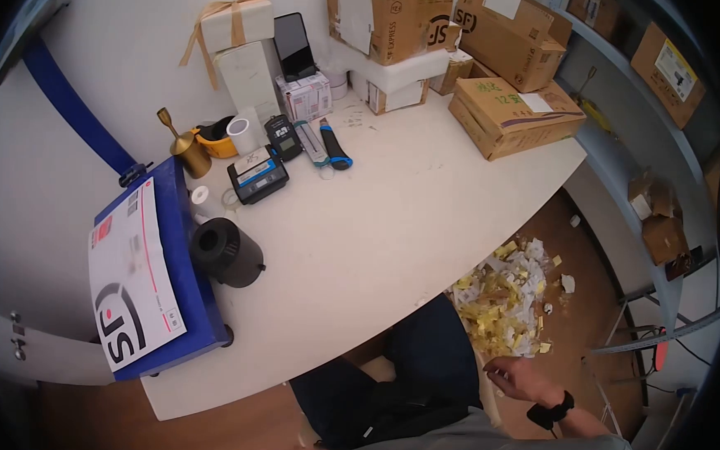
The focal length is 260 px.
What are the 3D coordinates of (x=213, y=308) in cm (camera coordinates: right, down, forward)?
(-22.7, 13.2, 33.5)

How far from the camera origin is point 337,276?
1.452 ft

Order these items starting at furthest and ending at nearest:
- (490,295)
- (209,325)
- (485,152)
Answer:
(490,295) → (485,152) → (209,325)

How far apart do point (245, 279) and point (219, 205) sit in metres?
0.18

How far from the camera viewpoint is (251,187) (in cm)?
45.2

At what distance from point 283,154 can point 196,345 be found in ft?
1.32

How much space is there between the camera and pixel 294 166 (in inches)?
20.57

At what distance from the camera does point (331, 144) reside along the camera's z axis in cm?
53.4

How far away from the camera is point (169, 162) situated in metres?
0.41

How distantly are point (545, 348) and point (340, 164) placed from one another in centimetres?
133.6

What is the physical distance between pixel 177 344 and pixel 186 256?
14.2 cm

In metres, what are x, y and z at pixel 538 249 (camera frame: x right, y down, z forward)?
(0.939, 0.133, 1.087)

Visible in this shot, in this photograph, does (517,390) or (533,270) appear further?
(533,270)

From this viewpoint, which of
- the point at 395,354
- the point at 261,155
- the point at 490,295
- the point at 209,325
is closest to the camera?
the point at 209,325

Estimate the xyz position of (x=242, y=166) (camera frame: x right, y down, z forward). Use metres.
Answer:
(-0.236, -0.118, 0.464)

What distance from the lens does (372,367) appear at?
0.61m

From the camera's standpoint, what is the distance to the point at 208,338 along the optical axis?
0.29 meters

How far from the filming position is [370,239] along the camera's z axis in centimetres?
46.5

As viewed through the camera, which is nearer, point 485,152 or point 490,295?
point 485,152

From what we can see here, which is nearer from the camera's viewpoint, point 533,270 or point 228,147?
point 228,147

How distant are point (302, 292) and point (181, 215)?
0.867 ft

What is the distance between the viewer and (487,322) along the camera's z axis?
3.077 feet

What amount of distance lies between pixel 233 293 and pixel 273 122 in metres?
0.34
